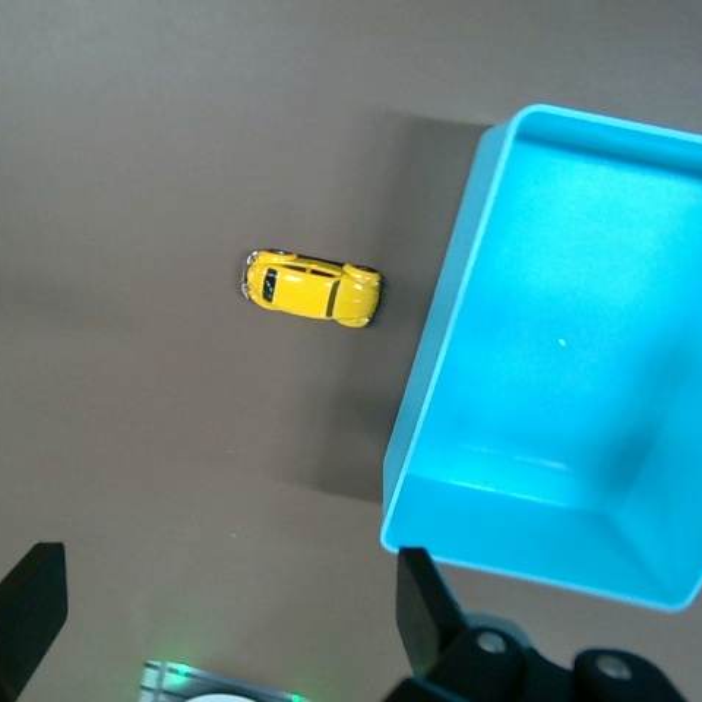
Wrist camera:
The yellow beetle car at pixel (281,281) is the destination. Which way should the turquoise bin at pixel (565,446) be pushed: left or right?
left
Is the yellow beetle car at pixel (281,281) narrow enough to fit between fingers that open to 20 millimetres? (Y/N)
N
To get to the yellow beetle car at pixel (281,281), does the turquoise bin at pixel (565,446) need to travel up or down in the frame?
up
